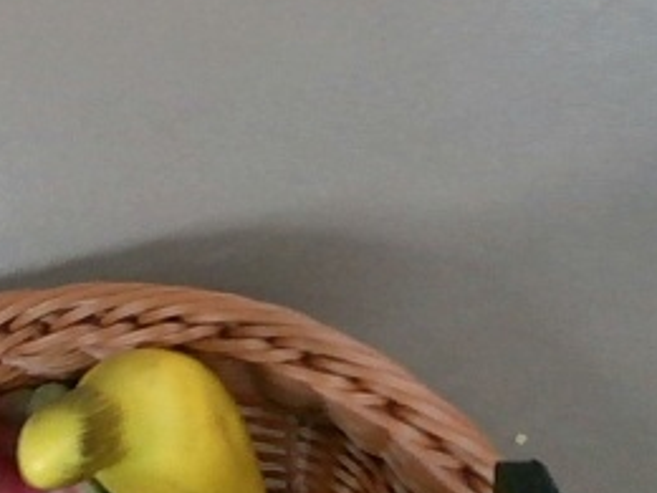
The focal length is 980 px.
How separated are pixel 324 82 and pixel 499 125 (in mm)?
56

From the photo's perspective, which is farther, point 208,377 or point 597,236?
point 597,236

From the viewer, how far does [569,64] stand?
0.304 meters

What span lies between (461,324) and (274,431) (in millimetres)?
67

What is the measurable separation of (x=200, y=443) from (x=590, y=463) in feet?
0.441

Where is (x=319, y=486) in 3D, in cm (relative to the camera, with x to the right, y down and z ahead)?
(-0.3, 7.2, 30.6)

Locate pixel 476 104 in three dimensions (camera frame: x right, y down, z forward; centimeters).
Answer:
(4.6, -4.5, 30.7)

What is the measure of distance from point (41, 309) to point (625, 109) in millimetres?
183

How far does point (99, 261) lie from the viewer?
1.050ft

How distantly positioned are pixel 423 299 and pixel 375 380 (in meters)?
0.071

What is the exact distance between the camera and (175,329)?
253 mm

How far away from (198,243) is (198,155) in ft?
0.094

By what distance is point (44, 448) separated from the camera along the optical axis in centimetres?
20.4

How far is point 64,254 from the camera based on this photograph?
1.051 ft

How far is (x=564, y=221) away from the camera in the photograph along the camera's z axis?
1.014 ft

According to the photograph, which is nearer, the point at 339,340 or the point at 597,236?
the point at 339,340

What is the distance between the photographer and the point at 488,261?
12.28 inches

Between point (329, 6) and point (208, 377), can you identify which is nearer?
point (208, 377)

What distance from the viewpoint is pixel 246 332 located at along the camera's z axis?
0.252 m

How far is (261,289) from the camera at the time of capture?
0.318 m

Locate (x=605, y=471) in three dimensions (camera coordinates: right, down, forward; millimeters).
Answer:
(85, 68, 316)
